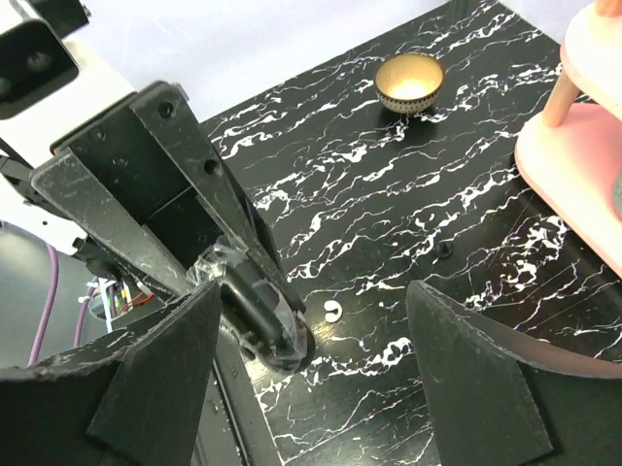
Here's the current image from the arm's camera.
Along the camera's viewing axis, the spot at (430, 325) is 11.5 centimetres out.
Relative to the camera, the spot at (484, 442) sits at a depth of 7.9 centimetres.
Between the spot at (224, 220) and the spot at (392, 52), the greater distance from the camera belongs to the spot at (392, 52).
The distance separating the spot at (392, 52) and the spot at (484, 442) is roughly 76.2 centimetres.
Between the spot at (583, 285) and the spot at (348, 89), the object deeper in the scene is the spot at (348, 89).
